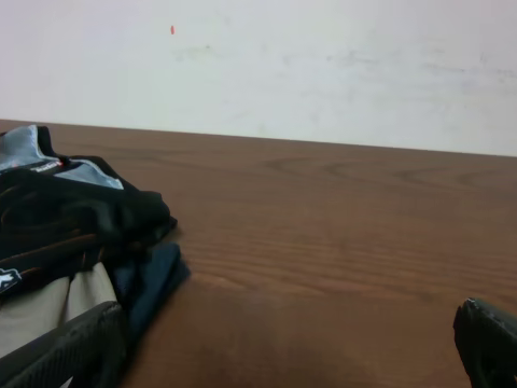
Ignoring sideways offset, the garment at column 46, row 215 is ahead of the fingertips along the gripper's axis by 14 cm.
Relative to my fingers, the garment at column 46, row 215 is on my left.
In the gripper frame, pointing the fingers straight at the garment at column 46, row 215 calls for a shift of 17 cm to the left and 5 cm down.
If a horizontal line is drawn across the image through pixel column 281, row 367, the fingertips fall above it.
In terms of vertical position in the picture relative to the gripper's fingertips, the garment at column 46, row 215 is further up.
